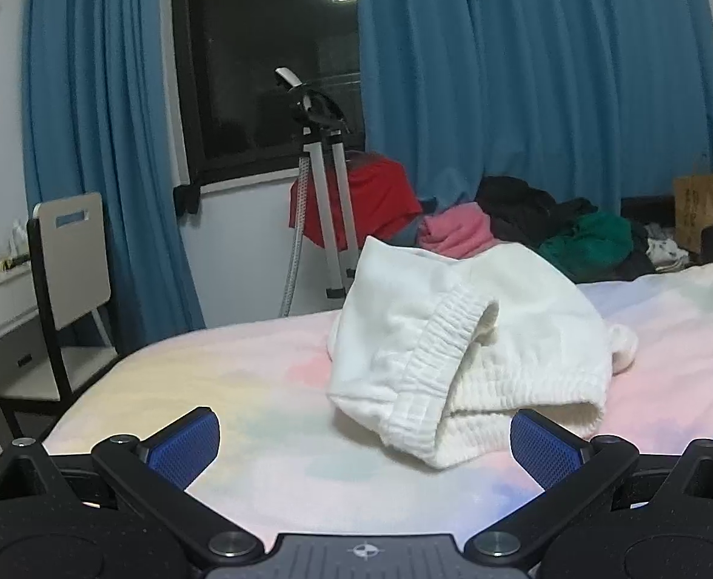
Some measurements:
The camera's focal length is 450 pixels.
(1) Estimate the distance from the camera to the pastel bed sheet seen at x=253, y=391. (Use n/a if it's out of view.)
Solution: 0.53 meters
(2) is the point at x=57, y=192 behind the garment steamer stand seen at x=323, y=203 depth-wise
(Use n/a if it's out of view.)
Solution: yes
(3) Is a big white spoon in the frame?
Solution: no
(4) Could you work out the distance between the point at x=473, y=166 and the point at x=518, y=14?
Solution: 0.62 meters
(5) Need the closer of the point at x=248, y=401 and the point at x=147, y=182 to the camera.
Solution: the point at x=248, y=401
